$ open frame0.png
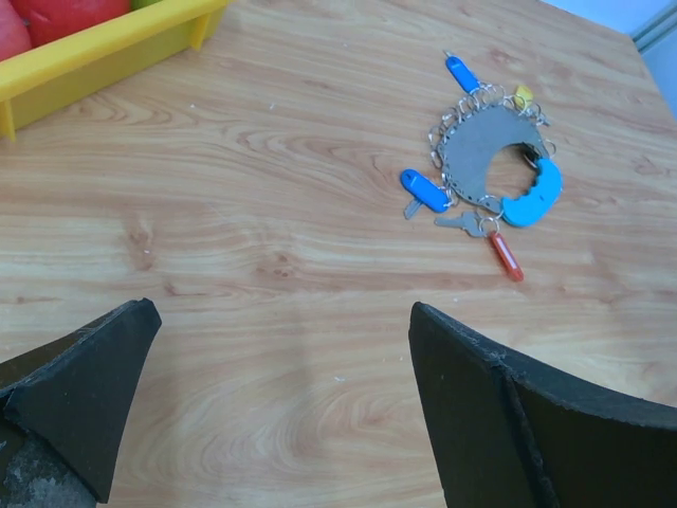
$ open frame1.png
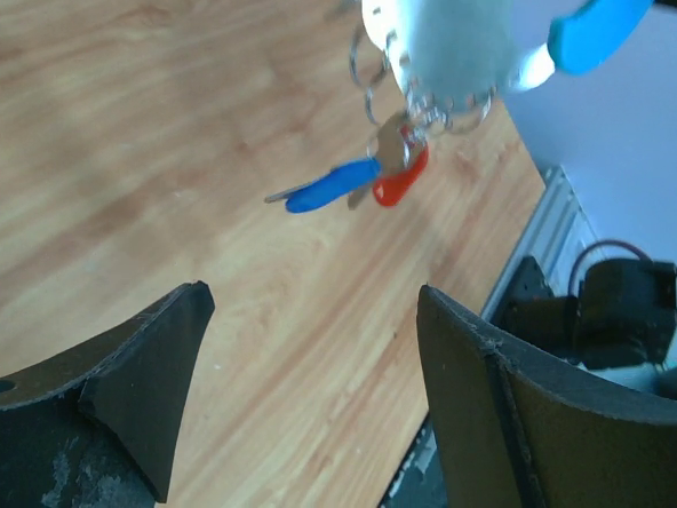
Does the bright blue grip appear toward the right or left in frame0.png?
right
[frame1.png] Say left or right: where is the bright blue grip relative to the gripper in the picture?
right
